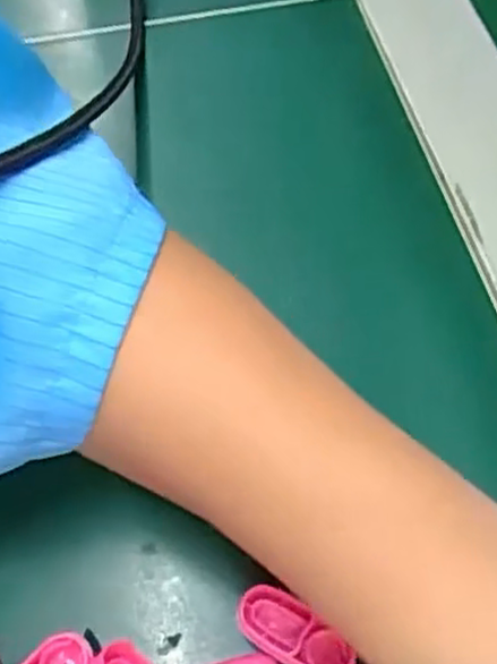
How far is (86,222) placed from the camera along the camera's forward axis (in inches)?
8.01

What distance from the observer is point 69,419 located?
19.8cm

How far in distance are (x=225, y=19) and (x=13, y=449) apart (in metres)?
0.235

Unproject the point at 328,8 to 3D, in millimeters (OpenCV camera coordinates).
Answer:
(37, -149, 363)

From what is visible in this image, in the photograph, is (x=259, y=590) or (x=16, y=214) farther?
(x=259, y=590)

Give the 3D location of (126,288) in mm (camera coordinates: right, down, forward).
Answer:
(-30, -11, 195)

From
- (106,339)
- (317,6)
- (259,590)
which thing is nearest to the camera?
(106,339)

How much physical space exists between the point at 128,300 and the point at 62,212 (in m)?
0.030

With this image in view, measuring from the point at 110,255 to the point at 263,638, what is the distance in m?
0.110

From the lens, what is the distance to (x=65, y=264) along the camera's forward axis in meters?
0.194

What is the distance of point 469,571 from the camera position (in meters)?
0.162

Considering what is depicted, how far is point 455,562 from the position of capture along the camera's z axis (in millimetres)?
163

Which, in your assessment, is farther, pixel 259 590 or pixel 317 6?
pixel 317 6

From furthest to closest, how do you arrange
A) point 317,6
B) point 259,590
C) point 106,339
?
1. point 317,6
2. point 259,590
3. point 106,339

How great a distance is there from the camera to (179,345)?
192 mm

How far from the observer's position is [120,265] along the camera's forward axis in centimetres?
19.7

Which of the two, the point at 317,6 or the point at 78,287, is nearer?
the point at 78,287

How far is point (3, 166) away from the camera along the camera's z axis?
0.206 m

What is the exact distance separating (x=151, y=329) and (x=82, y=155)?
0.063 metres

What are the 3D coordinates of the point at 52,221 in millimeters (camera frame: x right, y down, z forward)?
(-48, -27, 199)

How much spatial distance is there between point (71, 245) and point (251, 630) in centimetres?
11.3

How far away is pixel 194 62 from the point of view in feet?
1.223

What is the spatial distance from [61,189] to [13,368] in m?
0.050
